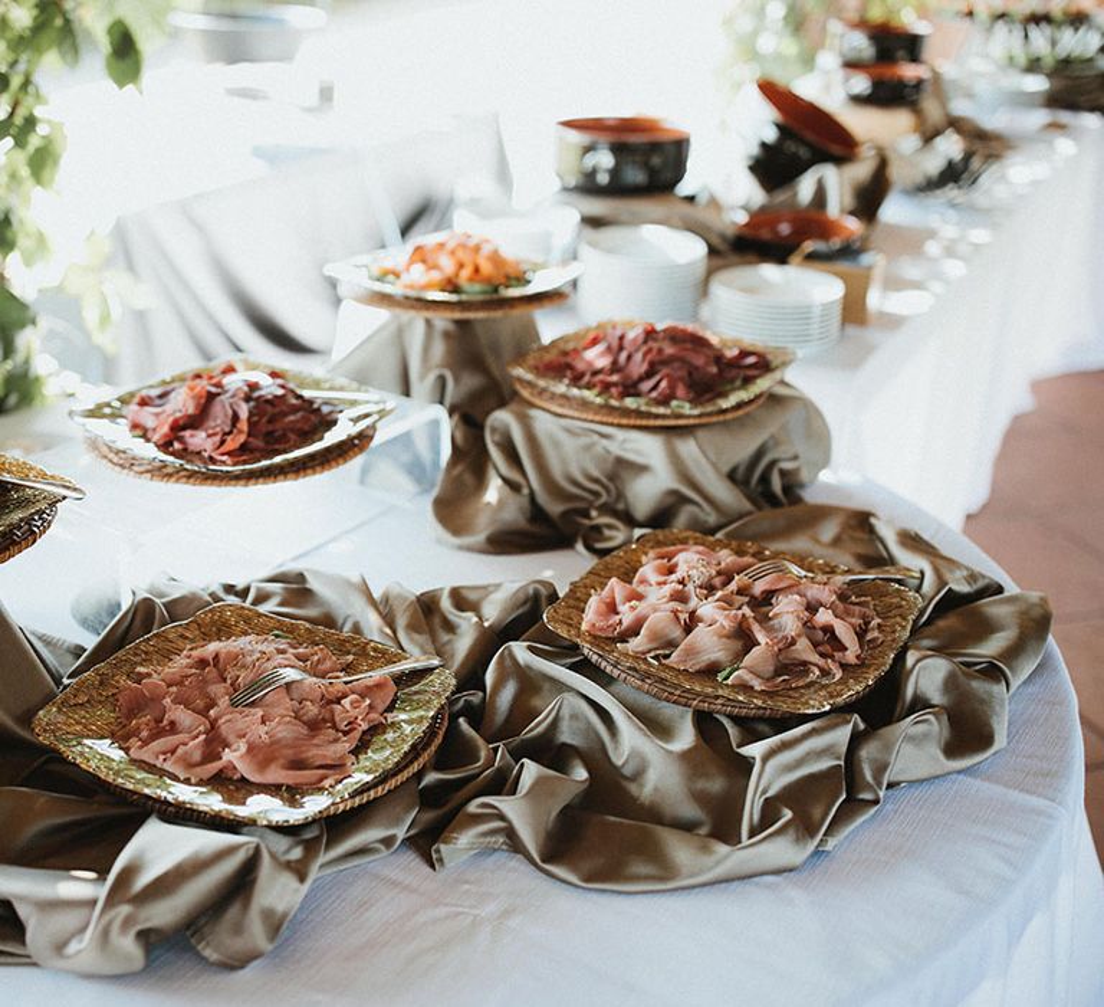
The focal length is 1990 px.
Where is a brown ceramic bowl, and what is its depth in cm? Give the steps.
Pixel: (798, 233)
Endpoints: (736, 233), (864, 232)
Span in pixels = sqrt((864 - 736)^2 + (233 - 232)^2) = 128 px
Physical span ≈ 20.8 cm
Depth = focal length * physical span / span in pixels = 1990 * 20.8 / 128 = 323.4 cm
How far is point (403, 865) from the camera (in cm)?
164.2
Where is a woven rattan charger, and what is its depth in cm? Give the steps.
Pixel: (242, 796)
Endpoints: (32, 724), (443, 730)
Span in pixels = sqrt((443 - 32)^2 + (730 - 724)^2) = 411 px
Physical span ≈ 34.1 cm
Depth = focal length * physical span / span in pixels = 1990 * 34.1 / 411 = 165.1 cm
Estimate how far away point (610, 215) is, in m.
3.156
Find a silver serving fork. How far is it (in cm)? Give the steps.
Pixel: (302, 676)
Endpoints: (230, 696), (442, 661)
Span in pixels = sqrt((442 - 230)^2 + (696 - 661)^2) = 215 px
Physical span ≈ 18.1 cm
Depth = focal length * physical span / span in pixels = 1990 * 18.1 / 215 = 167.5 cm
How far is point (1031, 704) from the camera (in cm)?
186.7
